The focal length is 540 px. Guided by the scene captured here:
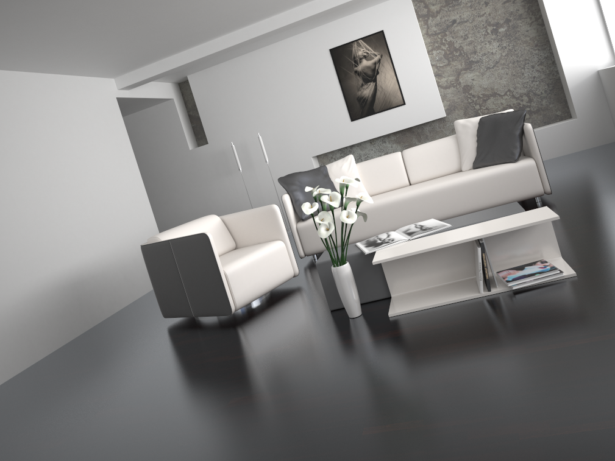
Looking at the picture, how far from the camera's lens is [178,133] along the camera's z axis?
769 centimetres

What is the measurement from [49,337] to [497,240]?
372cm

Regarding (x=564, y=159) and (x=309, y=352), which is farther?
(x=564, y=159)

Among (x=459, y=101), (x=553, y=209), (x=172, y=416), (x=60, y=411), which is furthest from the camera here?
(x=459, y=101)

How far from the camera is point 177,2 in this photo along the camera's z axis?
14.2ft

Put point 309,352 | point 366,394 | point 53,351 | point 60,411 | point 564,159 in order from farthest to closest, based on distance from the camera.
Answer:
point 564,159 > point 53,351 > point 60,411 > point 309,352 > point 366,394

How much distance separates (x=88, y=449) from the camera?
2.55 metres

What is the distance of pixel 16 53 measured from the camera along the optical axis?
4.40m

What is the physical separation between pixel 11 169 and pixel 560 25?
6071 mm

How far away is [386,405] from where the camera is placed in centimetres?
210

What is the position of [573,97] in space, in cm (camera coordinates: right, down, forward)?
(319, -158, 629)

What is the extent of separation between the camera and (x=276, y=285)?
4.15 meters

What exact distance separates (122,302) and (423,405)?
4.29m

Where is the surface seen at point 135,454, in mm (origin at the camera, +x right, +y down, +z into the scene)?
(-715, 924, 2359)

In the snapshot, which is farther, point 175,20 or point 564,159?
point 564,159

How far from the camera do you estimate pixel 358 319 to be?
3108mm

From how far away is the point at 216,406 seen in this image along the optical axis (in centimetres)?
257

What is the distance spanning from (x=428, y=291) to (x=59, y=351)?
319 cm

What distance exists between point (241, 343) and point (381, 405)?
4.63 feet

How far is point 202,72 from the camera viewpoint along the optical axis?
7385 millimetres

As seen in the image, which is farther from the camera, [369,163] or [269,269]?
[369,163]

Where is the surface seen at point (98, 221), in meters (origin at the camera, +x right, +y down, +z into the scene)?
(-2.14, -0.09, 5.53)

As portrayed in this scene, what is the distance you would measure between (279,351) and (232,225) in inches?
71.2
